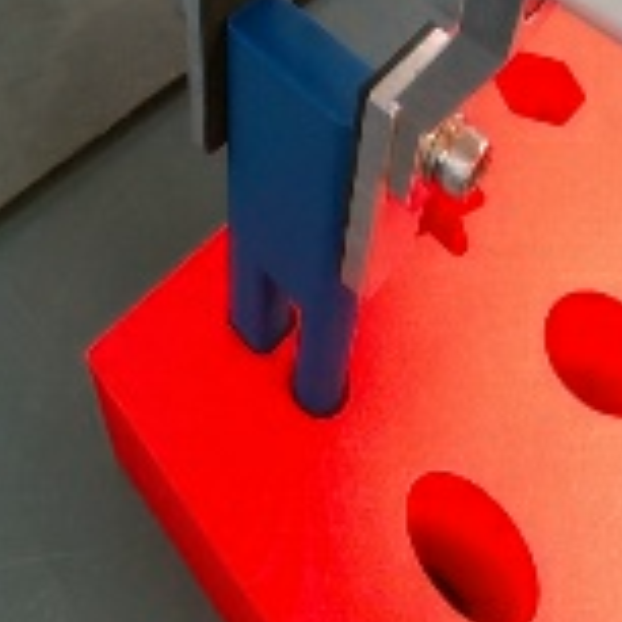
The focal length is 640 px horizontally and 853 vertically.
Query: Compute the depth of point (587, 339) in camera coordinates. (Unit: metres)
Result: 0.224m
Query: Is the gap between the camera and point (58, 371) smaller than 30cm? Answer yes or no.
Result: Yes
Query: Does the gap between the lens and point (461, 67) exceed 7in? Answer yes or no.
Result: No
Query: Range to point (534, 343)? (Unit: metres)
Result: 0.203m
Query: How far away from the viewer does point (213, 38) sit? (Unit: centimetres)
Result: 13.5cm
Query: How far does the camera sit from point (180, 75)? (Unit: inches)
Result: 13.1in
